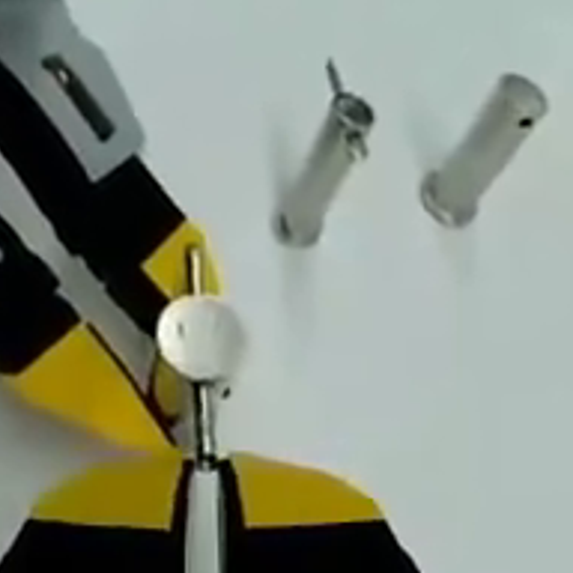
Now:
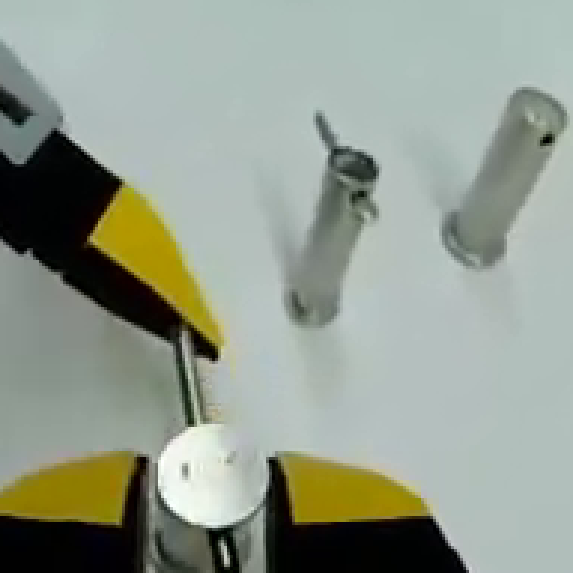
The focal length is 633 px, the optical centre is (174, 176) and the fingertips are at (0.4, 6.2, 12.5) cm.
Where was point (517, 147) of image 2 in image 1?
[499, 124]
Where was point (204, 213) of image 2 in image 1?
[210, 140]
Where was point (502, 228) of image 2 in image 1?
[476, 193]
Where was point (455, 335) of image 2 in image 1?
[419, 286]
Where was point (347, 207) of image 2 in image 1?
[342, 144]
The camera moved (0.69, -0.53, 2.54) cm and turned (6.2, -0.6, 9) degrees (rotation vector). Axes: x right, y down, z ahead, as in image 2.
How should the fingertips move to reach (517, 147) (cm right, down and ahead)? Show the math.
In image 1: (499, 124)
Lens distortion: too large to triangulate
Depth ≈ 17.0 cm
Right of the camera ≈ 10.3 cm
Down from the camera ≈ -0.9 cm
From the fingertips = (right, down, depth) − fingertips = (10.3, -0.9, 17.0) − (0.4, 6.2, 12.5) = (9.9, -7.1, 4.5) cm
Between the fingers? no
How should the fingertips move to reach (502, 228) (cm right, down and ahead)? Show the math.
In image 1: (476, 193)
Lens distortion: too large to triangulate
Depth ≈ 19.3 cm
Right of the camera ≈ 11.1 cm
Down from the camera ≈ 1.7 cm
From the fingertips = (right, down, depth) − fingertips = (11.1, 1.7, 19.3) − (0.4, 6.2, 12.5) = (10.7, -4.5, 6.8) cm
Between the fingers? no
